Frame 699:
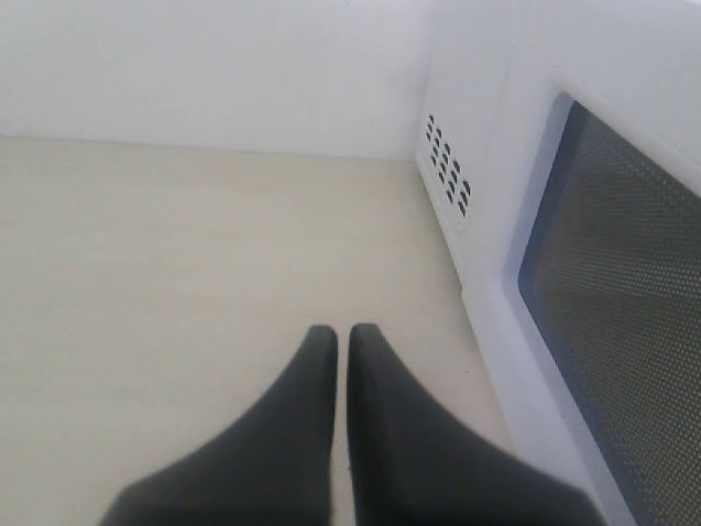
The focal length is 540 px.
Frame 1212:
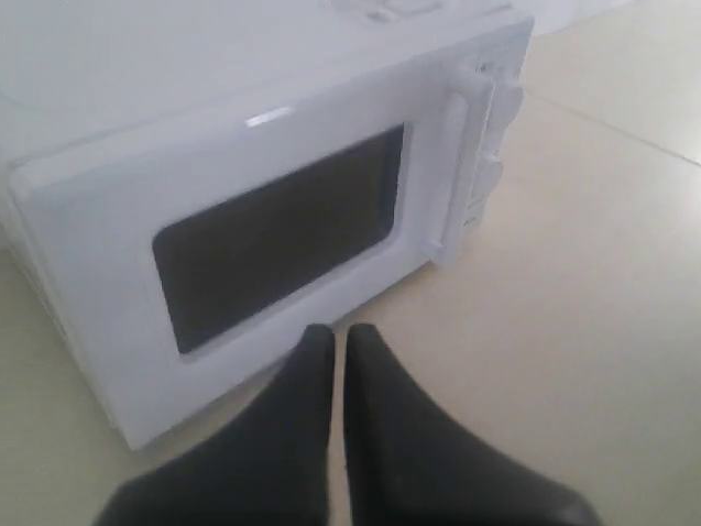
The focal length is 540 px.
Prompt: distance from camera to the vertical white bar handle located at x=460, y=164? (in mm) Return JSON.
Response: {"value_mm": 486}

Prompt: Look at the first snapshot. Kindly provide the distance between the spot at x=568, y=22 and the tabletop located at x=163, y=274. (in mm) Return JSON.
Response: {"value_mm": 338}

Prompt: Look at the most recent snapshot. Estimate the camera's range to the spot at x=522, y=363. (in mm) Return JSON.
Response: {"value_mm": 519}

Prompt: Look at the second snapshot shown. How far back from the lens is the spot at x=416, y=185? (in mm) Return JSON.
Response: {"value_mm": 484}

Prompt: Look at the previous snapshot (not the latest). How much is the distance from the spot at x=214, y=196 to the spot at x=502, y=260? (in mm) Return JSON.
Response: {"value_mm": 308}

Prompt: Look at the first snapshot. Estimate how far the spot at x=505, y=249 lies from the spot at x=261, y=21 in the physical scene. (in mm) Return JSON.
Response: {"value_mm": 349}

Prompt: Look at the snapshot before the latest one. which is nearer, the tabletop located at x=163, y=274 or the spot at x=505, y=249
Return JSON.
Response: {"value": "spot at x=505, y=249"}

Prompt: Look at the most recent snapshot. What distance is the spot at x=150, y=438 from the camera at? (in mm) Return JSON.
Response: {"value_mm": 432}

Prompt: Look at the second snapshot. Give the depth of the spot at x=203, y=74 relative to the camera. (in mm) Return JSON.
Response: {"value_mm": 359}

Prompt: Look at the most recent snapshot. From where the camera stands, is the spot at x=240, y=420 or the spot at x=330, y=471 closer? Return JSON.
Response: {"value": "spot at x=240, y=420"}

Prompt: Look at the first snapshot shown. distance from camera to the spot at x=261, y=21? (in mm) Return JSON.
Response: {"value_mm": 543}

